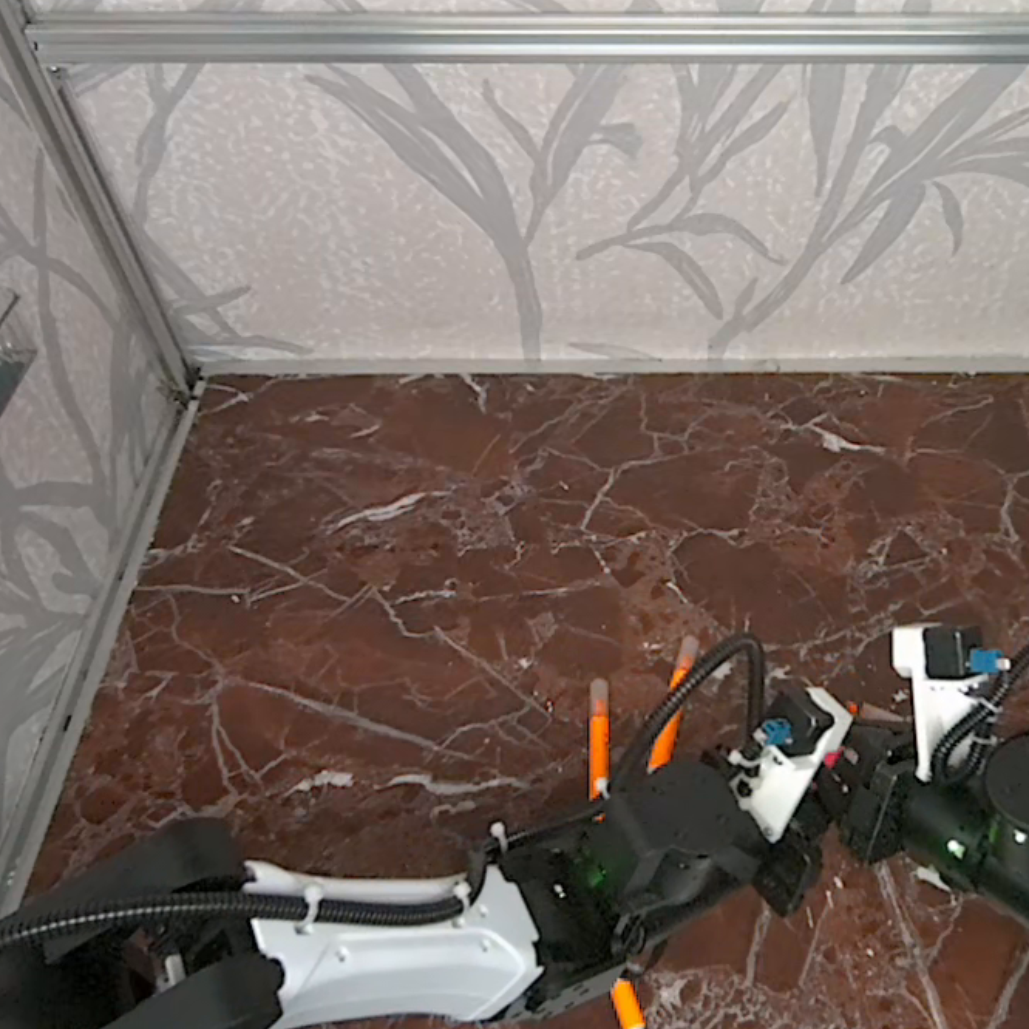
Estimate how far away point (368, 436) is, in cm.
118.6
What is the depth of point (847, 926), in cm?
86.4
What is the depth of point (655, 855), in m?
0.60
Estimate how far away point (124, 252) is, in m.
1.12
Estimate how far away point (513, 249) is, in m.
1.17
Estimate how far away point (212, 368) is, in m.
1.26
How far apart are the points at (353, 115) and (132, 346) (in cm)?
37.2
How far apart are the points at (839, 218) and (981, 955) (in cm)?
68.7
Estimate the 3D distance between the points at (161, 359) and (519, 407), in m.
0.39
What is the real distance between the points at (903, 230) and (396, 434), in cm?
56.2
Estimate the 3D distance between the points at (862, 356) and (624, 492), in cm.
33.7
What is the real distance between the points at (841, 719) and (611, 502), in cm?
48.0
